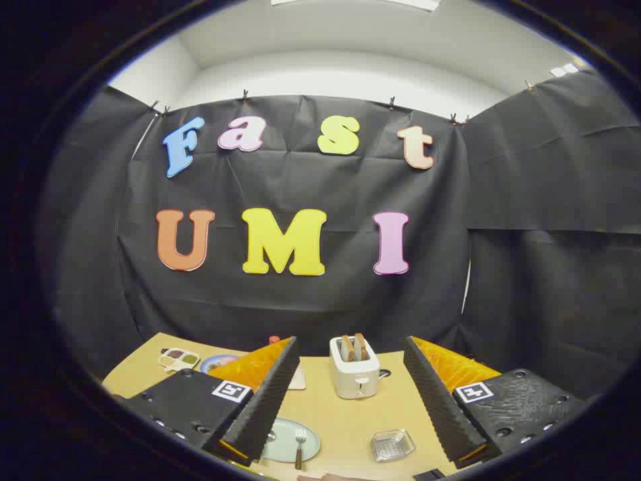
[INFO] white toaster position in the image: (354, 373)
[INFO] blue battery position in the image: not in frame
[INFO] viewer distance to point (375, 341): 850 mm
